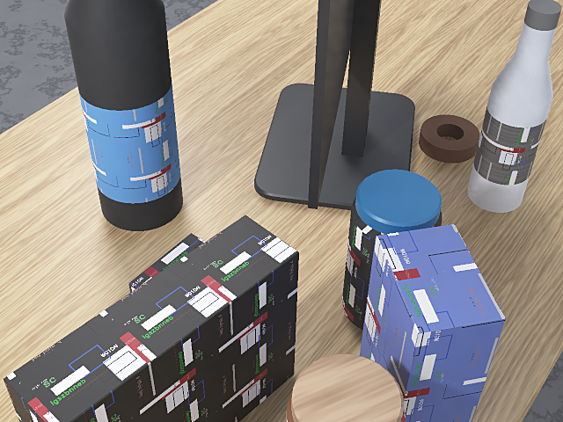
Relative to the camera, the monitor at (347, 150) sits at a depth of 906 millimetres.
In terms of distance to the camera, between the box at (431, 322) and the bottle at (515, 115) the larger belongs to the bottle.
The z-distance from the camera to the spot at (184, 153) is 925 millimetres.
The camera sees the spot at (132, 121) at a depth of 734 millimetres.
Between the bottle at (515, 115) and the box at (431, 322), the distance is 308 millimetres.
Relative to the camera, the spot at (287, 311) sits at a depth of 629 millimetres.
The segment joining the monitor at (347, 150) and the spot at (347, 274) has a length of 232 millimetres.
